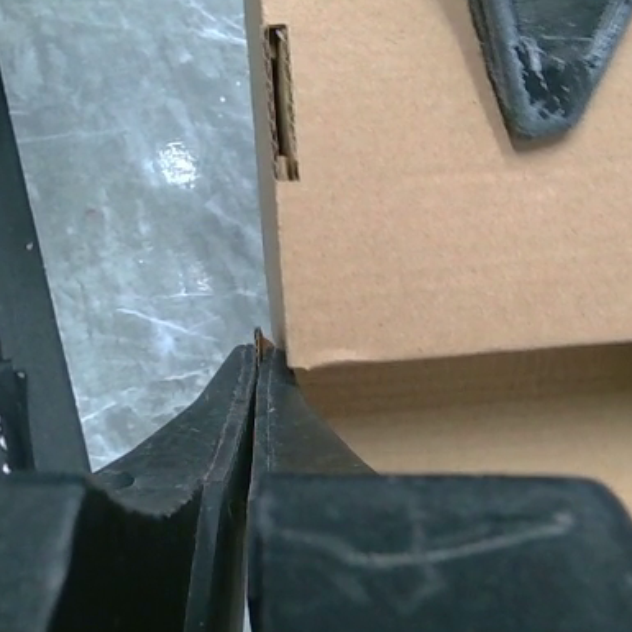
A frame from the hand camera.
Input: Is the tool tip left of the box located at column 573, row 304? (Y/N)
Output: Y
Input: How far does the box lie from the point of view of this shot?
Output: 12.2 centimeters
